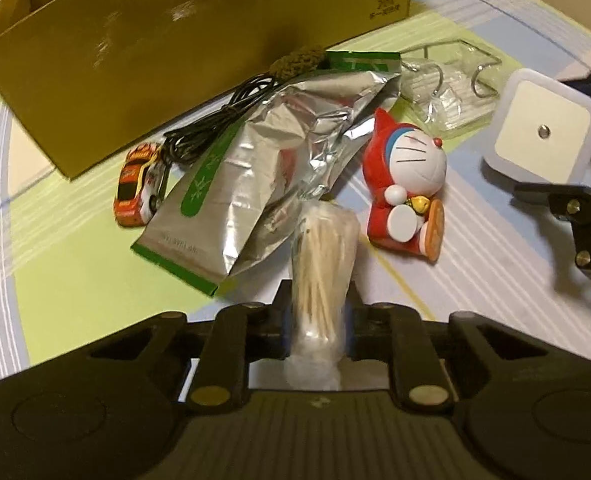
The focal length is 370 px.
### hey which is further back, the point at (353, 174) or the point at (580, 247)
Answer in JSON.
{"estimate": "point at (353, 174)"}

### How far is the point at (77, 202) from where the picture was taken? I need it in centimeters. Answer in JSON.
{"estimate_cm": 23.8}

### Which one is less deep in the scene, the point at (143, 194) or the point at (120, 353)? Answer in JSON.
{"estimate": "point at (120, 353)"}

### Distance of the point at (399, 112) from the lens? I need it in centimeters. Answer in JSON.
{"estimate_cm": 24.2}

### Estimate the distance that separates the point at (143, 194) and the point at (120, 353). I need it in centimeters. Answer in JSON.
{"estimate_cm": 15.6}

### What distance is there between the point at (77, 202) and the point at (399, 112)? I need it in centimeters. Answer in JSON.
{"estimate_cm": 24.0}

